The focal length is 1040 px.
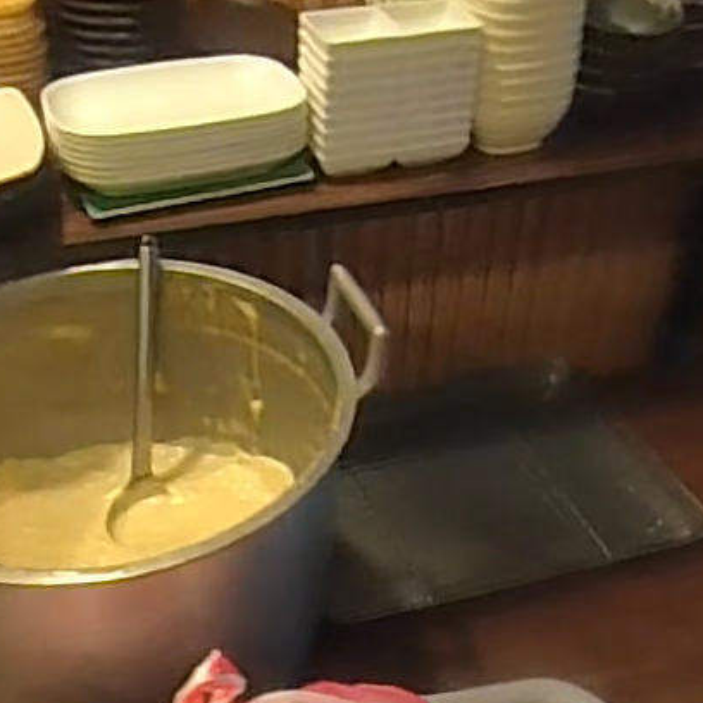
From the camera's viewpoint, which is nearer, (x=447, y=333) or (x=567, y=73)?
(x=567, y=73)

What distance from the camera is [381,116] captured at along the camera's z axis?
0.950 m

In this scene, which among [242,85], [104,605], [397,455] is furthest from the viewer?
[397,455]

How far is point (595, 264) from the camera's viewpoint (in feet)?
5.189

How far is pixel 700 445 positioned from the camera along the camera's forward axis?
47.17 inches

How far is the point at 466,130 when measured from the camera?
0.980 m

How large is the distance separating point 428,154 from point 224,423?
12.12 inches

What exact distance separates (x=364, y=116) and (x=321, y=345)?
0.243 meters

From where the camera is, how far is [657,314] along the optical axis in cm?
160.1

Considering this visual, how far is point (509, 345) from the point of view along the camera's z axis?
1598 millimetres

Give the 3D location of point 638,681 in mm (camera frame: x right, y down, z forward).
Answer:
(236, 272, 861)

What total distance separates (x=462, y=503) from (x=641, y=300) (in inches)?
26.01

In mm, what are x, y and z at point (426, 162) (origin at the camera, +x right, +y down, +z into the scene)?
(67, -171, 991)

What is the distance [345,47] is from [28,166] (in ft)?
0.913

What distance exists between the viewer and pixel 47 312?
2.858ft

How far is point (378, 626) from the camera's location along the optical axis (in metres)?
0.892

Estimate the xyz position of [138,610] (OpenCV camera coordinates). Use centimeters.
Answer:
(-15.2, 18.5, 72.4)

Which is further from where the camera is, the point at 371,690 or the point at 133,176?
the point at 133,176

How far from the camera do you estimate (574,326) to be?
160.7 cm

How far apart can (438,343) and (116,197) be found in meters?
0.734

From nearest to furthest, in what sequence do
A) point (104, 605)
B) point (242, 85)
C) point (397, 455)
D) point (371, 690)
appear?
point (371, 690), point (104, 605), point (242, 85), point (397, 455)

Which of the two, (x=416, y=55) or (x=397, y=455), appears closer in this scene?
(x=416, y=55)

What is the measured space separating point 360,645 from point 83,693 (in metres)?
0.238
